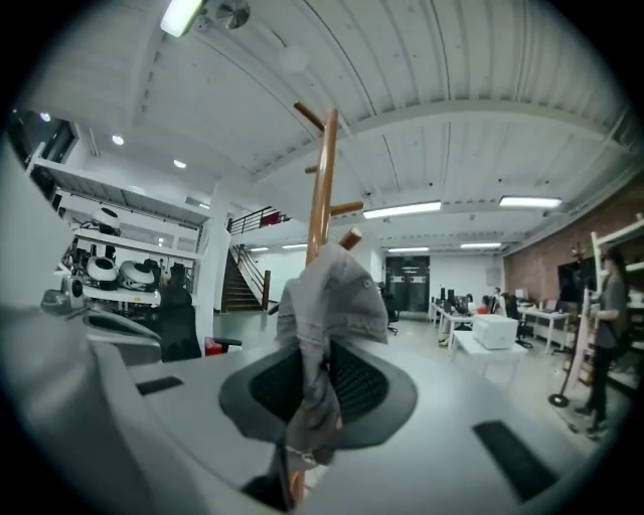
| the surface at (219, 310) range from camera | 3.3 m |
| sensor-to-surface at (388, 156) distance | 1.6 m |
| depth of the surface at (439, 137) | 1.2 m |
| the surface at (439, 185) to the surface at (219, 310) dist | 5.3 m |
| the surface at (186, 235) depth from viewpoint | 5.4 m |
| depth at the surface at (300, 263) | 5.0 m |
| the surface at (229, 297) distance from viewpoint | 3.9 m |
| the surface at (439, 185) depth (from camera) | 1.9 m |
